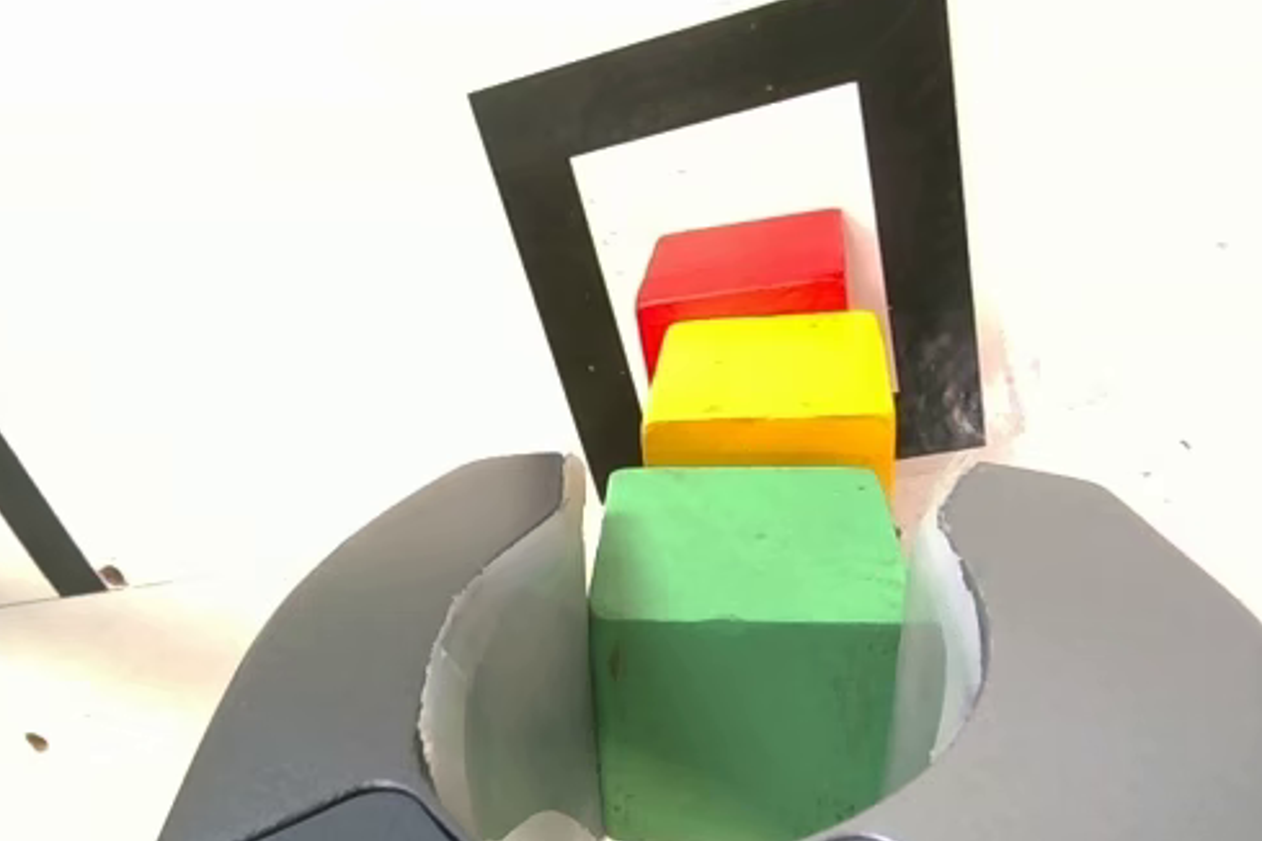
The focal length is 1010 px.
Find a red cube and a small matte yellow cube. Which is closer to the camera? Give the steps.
Red cube: at (778, 267), depth ≈ 19.4 cm
Small matte yellow cube: at (754, 390), depth ≈ 16.7 cm
Depths: 16.7 < 19.4
Closer to the camera: small matte yellow cube
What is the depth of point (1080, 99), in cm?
19.5
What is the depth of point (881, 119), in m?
0.203
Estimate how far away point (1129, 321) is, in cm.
21.7
